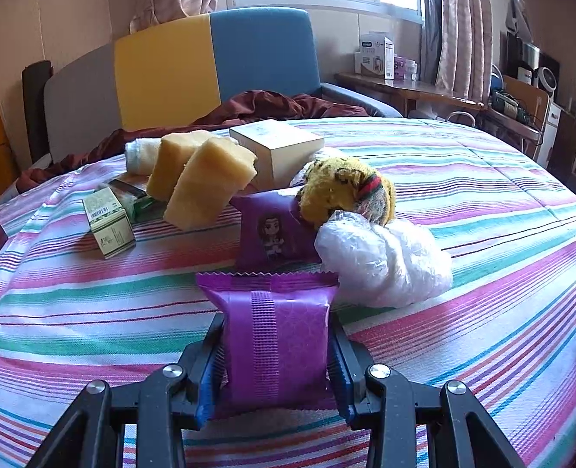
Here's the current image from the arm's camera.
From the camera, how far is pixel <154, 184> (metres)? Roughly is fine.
0.20 m
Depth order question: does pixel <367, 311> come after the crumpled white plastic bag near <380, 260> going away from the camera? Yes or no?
yes
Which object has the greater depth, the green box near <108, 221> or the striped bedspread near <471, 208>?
the striped bedspread
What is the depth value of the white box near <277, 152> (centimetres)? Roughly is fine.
20 cm
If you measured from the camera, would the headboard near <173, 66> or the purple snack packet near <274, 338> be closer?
the purple snack packet
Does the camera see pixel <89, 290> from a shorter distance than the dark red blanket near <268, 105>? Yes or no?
yes
